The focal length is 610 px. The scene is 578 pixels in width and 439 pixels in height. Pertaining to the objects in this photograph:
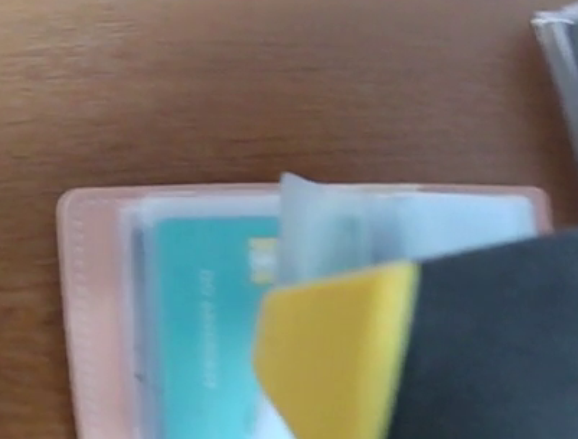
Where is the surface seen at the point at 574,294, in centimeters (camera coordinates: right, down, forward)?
(3.5, 0.8, 6.7)

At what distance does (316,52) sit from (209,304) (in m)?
0.08

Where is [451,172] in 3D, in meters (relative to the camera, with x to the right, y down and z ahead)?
(0.050, -0.015, 0.182)

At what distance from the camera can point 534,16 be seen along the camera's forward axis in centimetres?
21.1

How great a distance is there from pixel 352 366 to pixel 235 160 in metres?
0.08

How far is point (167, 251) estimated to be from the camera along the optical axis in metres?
0.14

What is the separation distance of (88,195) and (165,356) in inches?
1.61

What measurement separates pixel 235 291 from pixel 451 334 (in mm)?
78

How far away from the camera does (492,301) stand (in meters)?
0.07

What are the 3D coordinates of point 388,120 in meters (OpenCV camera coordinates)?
(0.029, -0.029, 0.174)

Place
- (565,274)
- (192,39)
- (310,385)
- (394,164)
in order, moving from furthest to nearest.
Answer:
1. (394,164)
2. (192,39)
3. (310,385)
4. (565,274)

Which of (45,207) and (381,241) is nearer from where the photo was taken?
(45,207)

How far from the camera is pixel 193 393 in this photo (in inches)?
5.36

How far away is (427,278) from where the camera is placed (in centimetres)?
7.7

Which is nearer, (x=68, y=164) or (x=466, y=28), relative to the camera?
(x=68, y=164)

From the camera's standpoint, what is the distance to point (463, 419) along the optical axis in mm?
71

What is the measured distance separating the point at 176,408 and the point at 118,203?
0.05 metres

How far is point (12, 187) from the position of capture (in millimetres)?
129

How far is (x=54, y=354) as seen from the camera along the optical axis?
0.421ft

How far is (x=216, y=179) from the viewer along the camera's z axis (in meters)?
0.15

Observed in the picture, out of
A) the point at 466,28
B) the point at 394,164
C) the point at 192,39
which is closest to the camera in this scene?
the point at 192,39

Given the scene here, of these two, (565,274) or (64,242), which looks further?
(64,242)
